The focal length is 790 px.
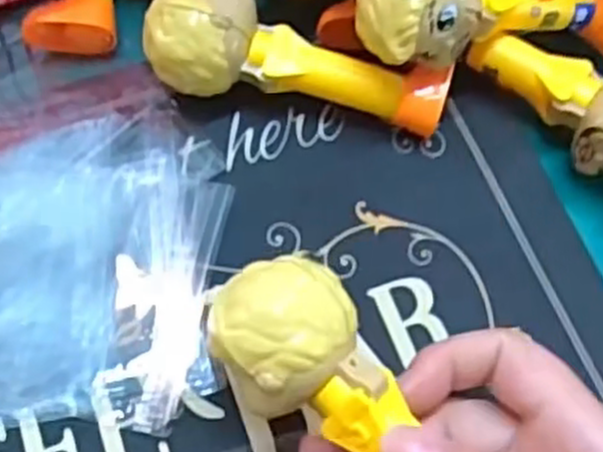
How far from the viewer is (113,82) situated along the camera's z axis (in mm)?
343

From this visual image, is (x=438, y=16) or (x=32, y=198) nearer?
(x=438, y=16)

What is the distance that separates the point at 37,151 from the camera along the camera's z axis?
1.069 ft

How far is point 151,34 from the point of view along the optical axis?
30.9 cm

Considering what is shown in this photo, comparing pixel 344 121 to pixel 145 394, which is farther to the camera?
pixel 344 121

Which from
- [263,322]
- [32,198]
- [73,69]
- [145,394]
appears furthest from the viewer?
[73,69]

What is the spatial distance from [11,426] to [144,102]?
14.2 cm

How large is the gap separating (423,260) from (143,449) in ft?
0.416

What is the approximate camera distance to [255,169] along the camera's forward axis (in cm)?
32.5

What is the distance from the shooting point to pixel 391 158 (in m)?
0.328

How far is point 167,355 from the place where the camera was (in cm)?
28.4

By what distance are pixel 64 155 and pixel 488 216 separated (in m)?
0.175

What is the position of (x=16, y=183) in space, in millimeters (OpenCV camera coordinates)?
(-116, -17, 319)

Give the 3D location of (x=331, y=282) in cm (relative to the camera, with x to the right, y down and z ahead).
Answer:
(0.9, 1.7, 23.4)

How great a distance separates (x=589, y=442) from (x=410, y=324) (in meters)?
0.089

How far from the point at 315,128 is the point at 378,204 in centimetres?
4.4

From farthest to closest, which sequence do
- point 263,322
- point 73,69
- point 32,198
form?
point 73,69 > point 32,198 > point 263,322

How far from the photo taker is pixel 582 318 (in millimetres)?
299

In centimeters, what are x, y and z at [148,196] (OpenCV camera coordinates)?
(-6.1, -1.2, 31.4)

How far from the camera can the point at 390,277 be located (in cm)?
30.5

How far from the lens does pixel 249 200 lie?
1.047 feet

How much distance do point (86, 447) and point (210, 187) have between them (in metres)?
0.107
